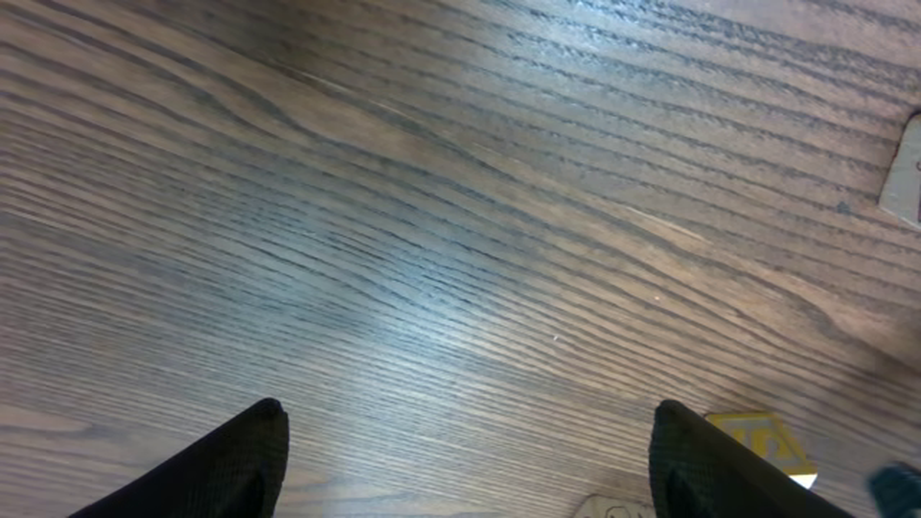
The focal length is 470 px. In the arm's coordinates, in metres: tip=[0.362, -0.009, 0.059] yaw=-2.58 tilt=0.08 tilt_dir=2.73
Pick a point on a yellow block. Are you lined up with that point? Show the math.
Yellow block: at (759, 430)
Where the gripper would land: (451, 261)
Gap right in the image ≈ 0.125 m
Gap up in the image ≈ -0.077 m
Image right, in the arm's axes = (cos(yaw), sin(yaw)) = (cos(-2.58), sin(-2.58)) = (-0.846, -0.533)
Image up, in the arm's axes = (-sin(yaw), cos(yaw)) = (0.533, -0.846)
Move = gap right × image right + gap up × image up = 0.125 × (-0.846, -0.533) + (-0.077) × (0.533, -0.846) = (-0.147, -0.001) m
New position = tip + move = (0.362, -0.009) + (-0.147, -0.001) = (0.215, -0.010) m
Distance to move = √((-0.147)² + (-0.001)²) = 0.147 m
Lined up (within 0.02 m)? 0.147 ≥ 0.02, so no
